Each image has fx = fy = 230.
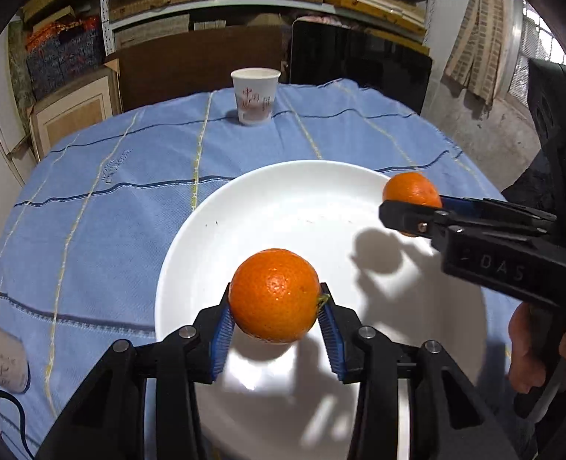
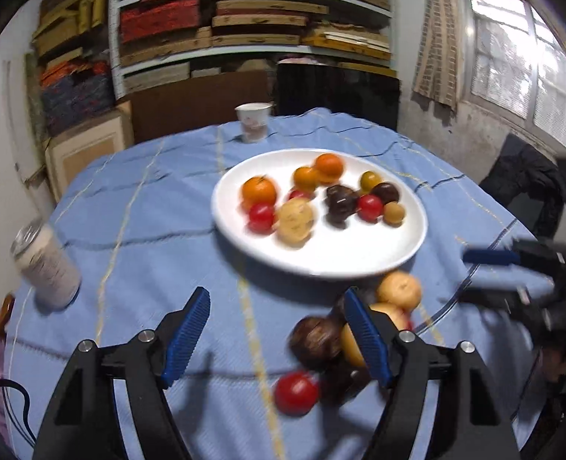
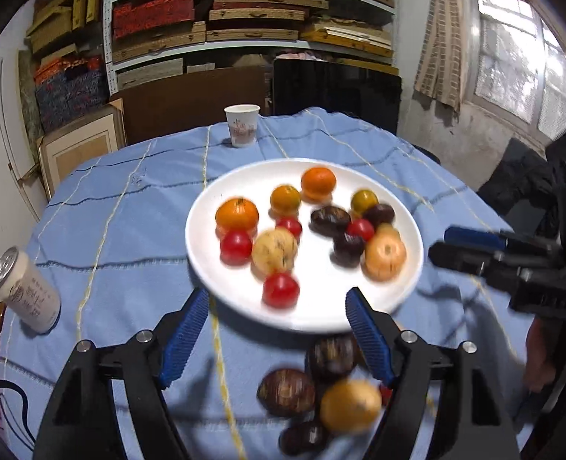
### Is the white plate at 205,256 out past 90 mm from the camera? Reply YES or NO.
YES

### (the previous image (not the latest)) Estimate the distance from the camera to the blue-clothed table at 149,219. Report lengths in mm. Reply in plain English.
From where the picture was taken, the blue-clothed table at 149,219 is about 274 mm away.

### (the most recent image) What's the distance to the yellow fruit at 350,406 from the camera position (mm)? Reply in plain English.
The yellow fruit at 350,406 lies at roughly 106 mm from the camera.

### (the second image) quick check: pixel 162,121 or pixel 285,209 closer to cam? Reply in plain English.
The nearer to the camera, of pixel 162,121 and pixel 285,209, is pixel 285,209.

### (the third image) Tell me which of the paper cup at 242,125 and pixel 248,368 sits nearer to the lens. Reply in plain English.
Depth-wise, of the paper cup at 242,125 and pixel 248,368, the nearer is pixel 248,368.

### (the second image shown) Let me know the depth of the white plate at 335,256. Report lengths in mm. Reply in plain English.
Looking through the camera, the white plate at 335,256 is about 223 mm away.

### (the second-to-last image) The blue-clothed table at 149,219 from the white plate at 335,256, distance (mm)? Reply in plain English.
The white plate at 335,256 lies at a distance from the blue-clothed table at 149,219 of about 243 mm.

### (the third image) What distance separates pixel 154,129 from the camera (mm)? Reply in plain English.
From where the picture was taken, pixel 154,129 is about 1033 mm away.

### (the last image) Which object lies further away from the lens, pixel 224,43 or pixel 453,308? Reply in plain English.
Of pixel 224,43 and pixel 453,308, the one farther from the camera is pixel 224,43.

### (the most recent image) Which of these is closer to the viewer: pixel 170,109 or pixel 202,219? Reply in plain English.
Between pixel 170,109 and pixel 202,219, the one that comes first in depth is pixel 202,219.

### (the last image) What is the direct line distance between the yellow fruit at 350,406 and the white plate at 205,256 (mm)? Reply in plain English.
Straight-line distance, the yellow fruit at 350,406 to the white plate at 205,256: 173 mm.

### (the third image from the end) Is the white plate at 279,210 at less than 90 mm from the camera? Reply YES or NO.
NO

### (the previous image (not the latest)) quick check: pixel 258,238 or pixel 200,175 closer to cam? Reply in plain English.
Between pixel 200,175 and pixel 258,238, the nearer to the camera turns out to be pixel 258,238.

